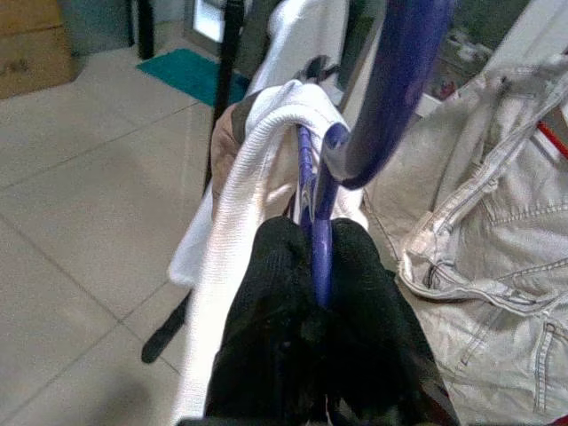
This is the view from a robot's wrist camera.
The distance from the camera to the surface at column 483, row 332 is 42 centimeters.
From the viewpoint of this photo, the surface at column 496, row 72 is 46 centimeters away.
Relative to the camera, the surface at column 354, row 265 sits at a depth of 7 centimeters.
The 3D distance between the surface at column 38, row 246 and the surface at column 496, row 72 comes to 106 centimeters.
Seen from the camera, the surface at column 38, row 246 lies at a depth of 93 centimeters.
The depth of the surface at column 73, row 349 is 79 centimeters.
